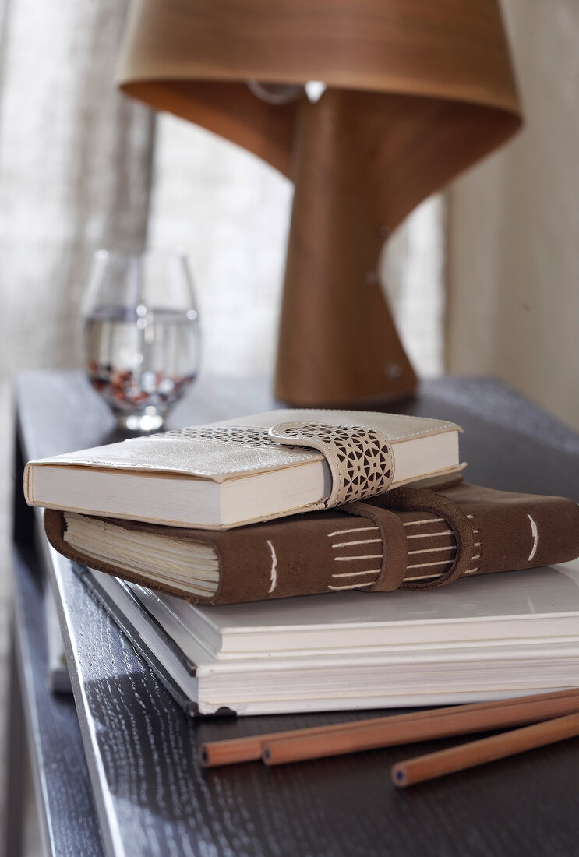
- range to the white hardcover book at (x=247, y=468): 22 inches.
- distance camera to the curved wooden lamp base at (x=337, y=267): 42 inches.
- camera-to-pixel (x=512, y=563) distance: 23 inches.
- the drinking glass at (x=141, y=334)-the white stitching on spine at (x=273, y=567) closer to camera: The white stitching on spine.
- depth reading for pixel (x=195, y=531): 21 inches.
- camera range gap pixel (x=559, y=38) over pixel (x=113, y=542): 30 inches.
